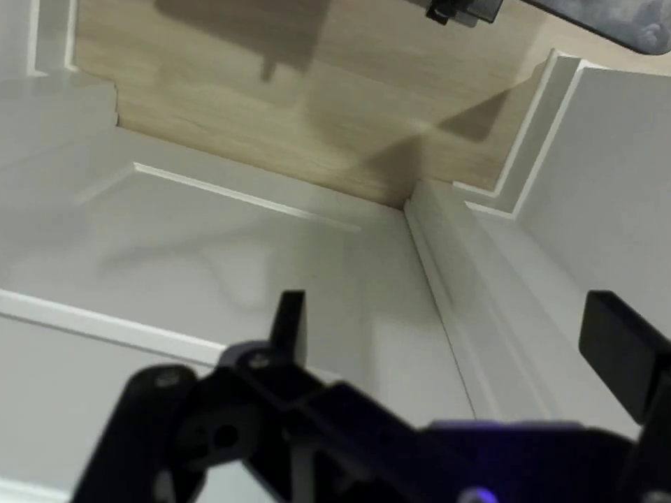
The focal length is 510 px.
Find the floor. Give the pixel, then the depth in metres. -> 342,105, 1.219 m
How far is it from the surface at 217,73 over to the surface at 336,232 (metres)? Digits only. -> 0.484
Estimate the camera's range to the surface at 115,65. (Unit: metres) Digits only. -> 1.172
